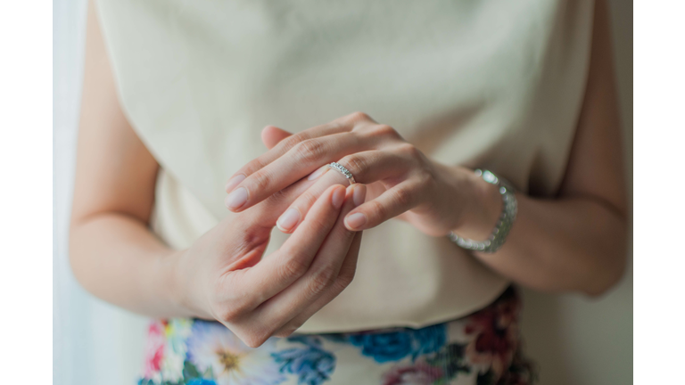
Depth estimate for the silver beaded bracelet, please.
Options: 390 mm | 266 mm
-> 390 mm
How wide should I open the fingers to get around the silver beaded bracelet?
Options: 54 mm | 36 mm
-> 54 mm
